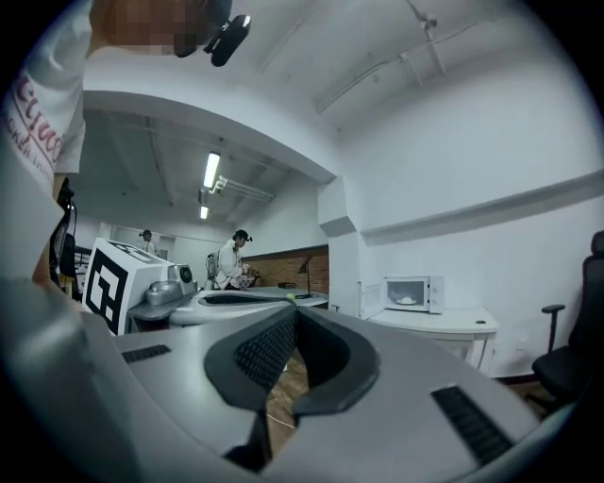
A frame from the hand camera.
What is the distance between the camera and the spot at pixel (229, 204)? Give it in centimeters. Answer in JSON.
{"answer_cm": 452}

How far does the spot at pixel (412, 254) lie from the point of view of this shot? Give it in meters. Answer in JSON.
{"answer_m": 1.13}

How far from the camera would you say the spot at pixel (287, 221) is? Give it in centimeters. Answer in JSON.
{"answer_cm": 274}

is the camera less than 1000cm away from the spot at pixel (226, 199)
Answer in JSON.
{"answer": true}

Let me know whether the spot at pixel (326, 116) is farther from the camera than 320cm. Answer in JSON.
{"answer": false}

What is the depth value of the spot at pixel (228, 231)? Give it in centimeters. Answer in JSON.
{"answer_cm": 580}

